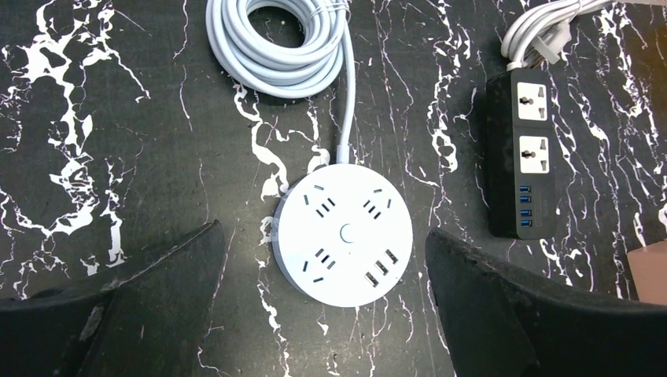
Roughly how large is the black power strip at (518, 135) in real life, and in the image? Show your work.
True span ~ 15.4 cm
Edges: (518, 69), (520, 238)
Apparent span = sqrt((520 - 518)**2 + (238 - 69)**2) = 169 px
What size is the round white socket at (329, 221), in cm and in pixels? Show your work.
True span ~ 10.7 cm
Edges: (294, 186), (393, 285)
Apparent span = sqrt((393 - 294)**2 + (285 - 186)**2) = 140 px
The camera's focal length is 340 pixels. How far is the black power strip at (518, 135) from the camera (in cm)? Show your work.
Depth = focal length * true span / apparent span = 340 * 15.4 / 169 = 31.0 cm
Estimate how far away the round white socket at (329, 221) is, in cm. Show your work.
Depth = focal length * true span / apparent span = 340 * 10.7 / 140 = 26.0 cm
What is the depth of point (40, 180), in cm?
22.8
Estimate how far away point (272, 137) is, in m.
0.281
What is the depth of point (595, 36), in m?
0.422
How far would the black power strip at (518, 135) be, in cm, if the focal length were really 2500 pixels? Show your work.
Depth = focal length * true span / apparent span = 2500 * 15.4 / 169 = 227.8 cm
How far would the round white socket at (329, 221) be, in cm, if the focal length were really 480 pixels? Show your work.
Depth = focal length * true span / apparent span = 480 * 10.7 / 140 = 36.7 cm
